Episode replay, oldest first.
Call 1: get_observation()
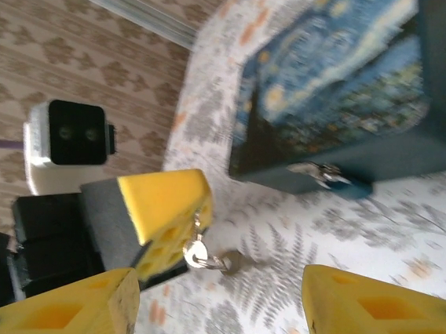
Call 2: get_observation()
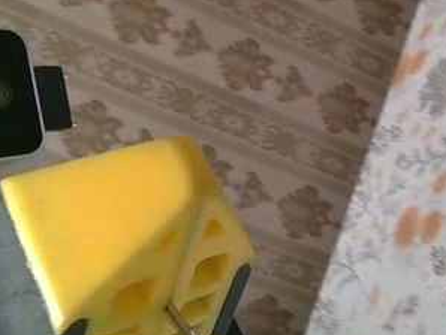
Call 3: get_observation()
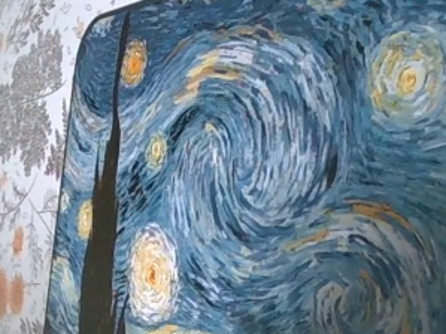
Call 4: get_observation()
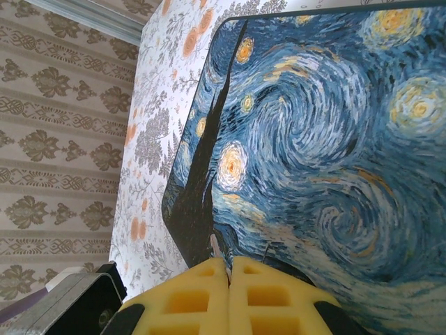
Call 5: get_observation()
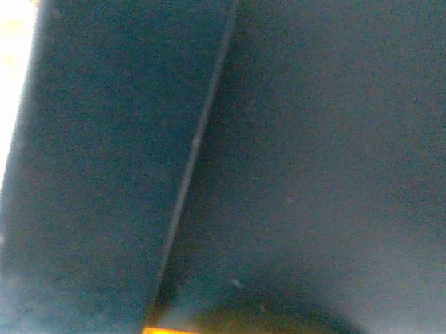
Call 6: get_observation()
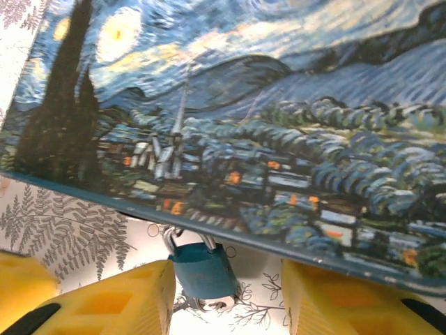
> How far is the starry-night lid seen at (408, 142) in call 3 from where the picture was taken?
86 millimeters
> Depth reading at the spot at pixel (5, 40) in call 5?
613 millimeters
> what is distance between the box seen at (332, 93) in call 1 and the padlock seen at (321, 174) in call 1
58 millimeters
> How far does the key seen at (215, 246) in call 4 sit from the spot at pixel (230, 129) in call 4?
55 millimeters
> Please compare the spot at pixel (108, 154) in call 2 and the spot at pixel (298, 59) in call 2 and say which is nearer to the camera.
The spot at pixel (108, 154) in call 2
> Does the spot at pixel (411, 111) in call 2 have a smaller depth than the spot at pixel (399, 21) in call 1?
No
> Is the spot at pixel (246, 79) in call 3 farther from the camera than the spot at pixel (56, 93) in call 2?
No
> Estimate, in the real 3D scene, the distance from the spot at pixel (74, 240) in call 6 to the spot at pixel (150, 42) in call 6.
158 millimeters
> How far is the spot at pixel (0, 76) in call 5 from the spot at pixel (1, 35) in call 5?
83 millimeters
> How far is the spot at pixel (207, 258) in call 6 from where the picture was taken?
108 millimeters
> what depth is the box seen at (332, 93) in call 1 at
191 millimeters
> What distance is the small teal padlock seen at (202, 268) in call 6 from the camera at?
109 millimeters
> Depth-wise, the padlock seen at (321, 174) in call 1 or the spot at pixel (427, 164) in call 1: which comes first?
The spot at pixel (427, 164) in call 1
